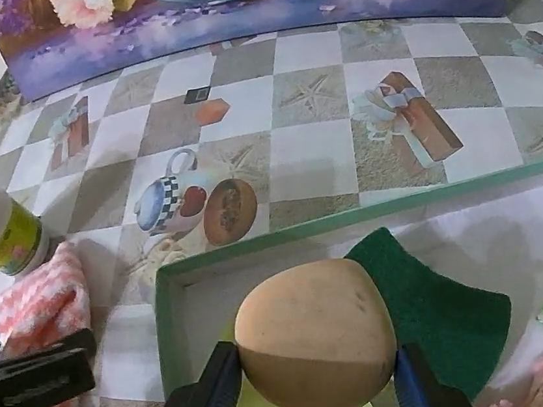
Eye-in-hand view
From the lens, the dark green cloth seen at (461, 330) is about 7.2 inches away.
